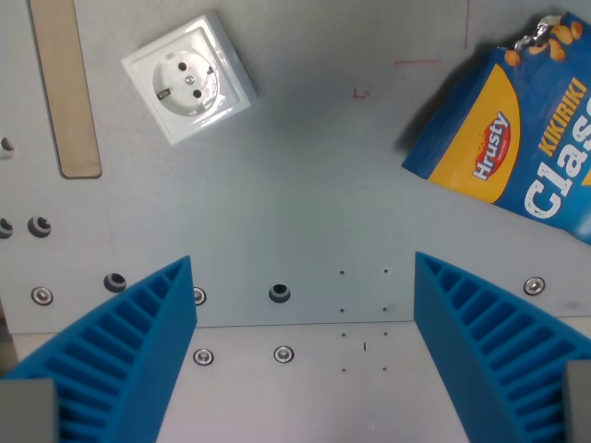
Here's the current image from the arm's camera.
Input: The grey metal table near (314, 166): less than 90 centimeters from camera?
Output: yes
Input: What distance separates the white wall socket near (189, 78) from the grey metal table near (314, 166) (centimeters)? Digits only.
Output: 13.5
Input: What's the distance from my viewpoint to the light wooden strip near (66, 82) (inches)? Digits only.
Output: 18.1
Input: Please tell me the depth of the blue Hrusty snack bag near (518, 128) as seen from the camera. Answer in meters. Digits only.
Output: 0.421
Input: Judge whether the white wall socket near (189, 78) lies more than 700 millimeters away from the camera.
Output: no
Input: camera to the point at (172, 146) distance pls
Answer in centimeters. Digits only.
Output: 48.4
